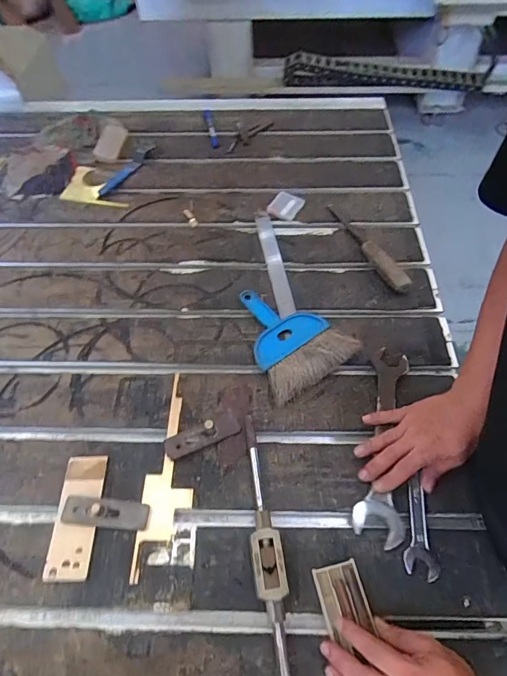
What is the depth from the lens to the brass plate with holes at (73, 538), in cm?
47.0
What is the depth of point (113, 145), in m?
0.857
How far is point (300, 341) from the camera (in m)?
0.591
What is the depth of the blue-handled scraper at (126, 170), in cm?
81.9
